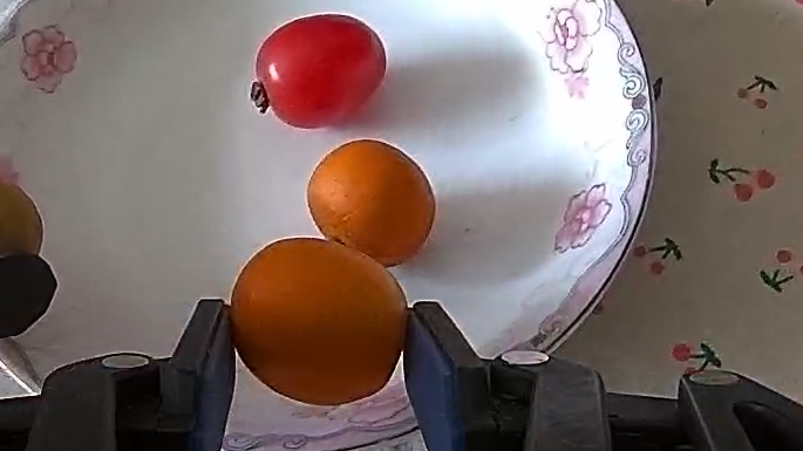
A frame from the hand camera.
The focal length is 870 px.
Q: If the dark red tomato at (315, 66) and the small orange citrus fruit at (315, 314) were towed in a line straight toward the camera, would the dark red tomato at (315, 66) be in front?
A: no
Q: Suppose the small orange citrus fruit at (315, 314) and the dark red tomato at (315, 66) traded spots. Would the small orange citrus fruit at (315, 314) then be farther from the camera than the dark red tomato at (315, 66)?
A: yes
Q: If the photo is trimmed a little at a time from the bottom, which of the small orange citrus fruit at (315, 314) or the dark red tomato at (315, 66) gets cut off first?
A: the small orange citrus fruit
